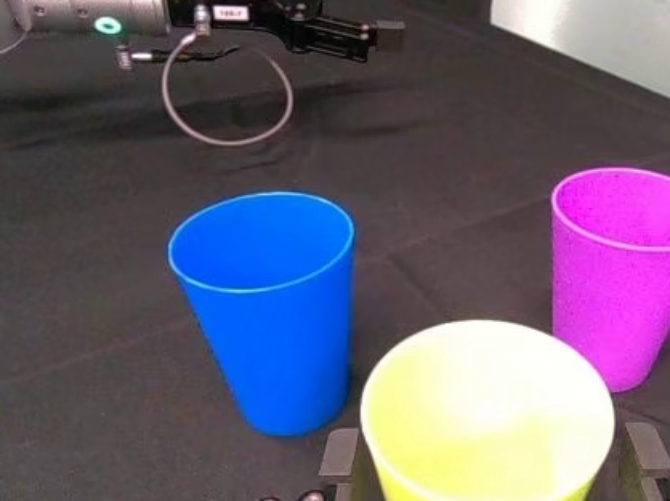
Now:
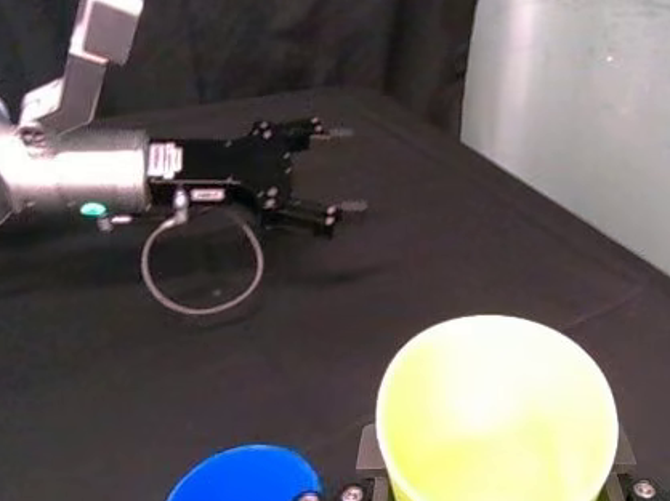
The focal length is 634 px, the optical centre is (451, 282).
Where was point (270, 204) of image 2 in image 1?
[298, 17]
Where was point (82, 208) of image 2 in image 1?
[96, 22]
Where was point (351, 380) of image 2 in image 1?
[391, 210]
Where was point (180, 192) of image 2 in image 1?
[200, 7]
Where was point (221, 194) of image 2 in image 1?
[246, 13]
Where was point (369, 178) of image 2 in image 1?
[407, 56]
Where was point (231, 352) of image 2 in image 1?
[260, 189]
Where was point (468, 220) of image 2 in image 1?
[514, 86]
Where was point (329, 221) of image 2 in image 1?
[363, 37]
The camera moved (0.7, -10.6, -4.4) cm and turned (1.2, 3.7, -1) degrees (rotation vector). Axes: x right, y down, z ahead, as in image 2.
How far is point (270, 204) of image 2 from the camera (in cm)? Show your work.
Match in image 1: (298, 17)
Lens distortion: small
Without the rotation = (298, 17) rotated by (-1.2, -3.7, 1) degrees = (260, 25)
Parallax in y = 25 − 204 = -179 px
Pixels from centre = 25 − 282 = -257 px
Depth = (focal length × move down − pixels from centre × move ahead) ÷ parallax = (634 × (-10.6) − (-257) × (-4.4)) ÷ (-179) = (-6720.4 − 1130.8) ÷ (-179) = -7851.2 ÷ (-179) = 43.9 cm
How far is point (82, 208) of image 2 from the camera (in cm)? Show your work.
Match in image 1: (96, 22)
Lens distortion: small
Without the rotation = (96, 22) rotated by (-1.2, -3.7, 1) degrees = (48, 21)
Parallax in y = 21 − 208 = -187 px
Pixels from centre = 21 − 282 = -261 px
Depth = (focal length × move down − pixels from centre × move ahead) ÷ parallax = (634 × (-10.6) − (-261) × (-4.4)) ÷ (-187) = (-6720.4 − 1148.4) ÷ (-187) = -7868.8 ÷ (-187) = 42.1 cm
